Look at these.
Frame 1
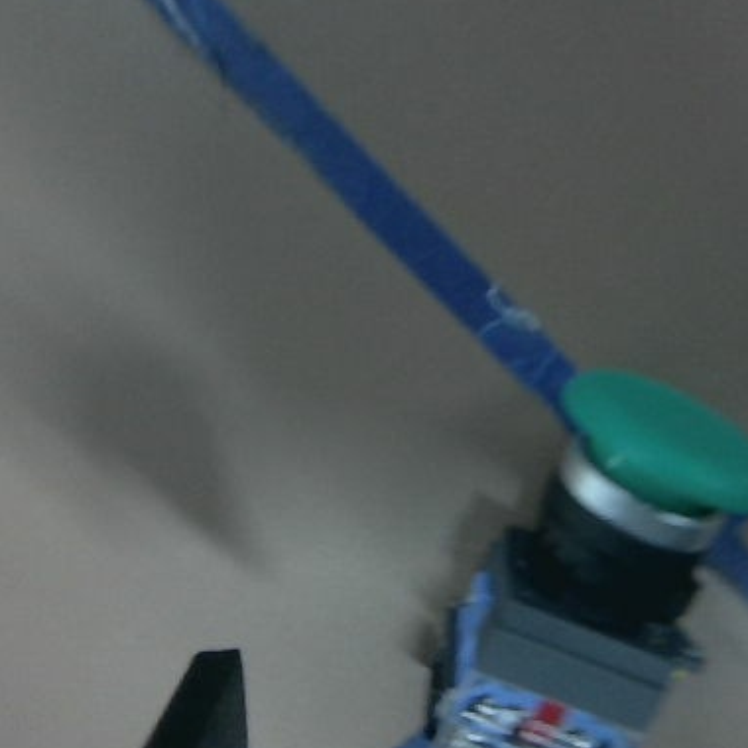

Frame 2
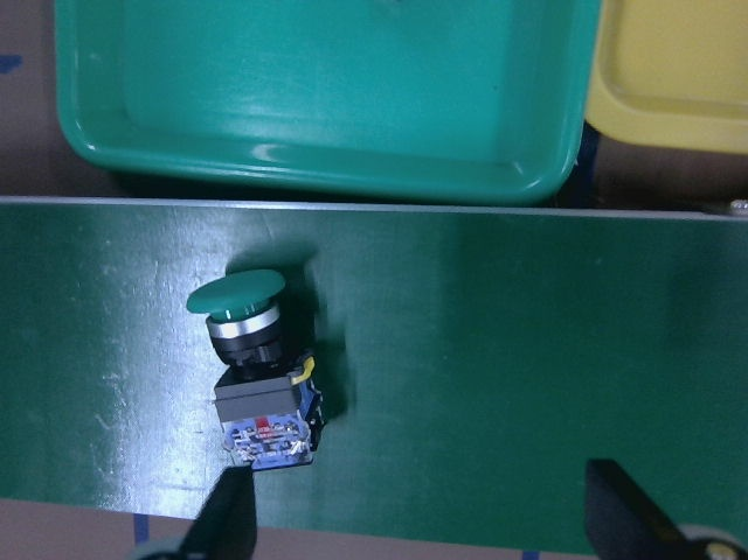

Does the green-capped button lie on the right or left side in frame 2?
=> left
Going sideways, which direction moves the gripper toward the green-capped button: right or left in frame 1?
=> right
